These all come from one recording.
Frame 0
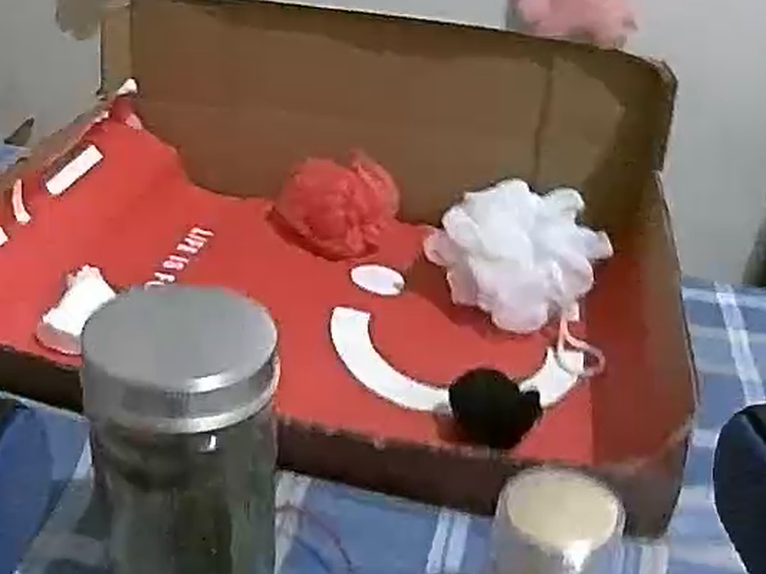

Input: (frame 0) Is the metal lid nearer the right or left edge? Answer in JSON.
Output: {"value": "left"}
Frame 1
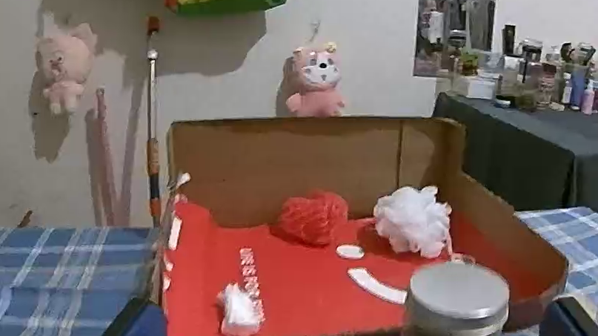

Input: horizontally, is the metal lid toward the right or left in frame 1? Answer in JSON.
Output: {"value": "right"}
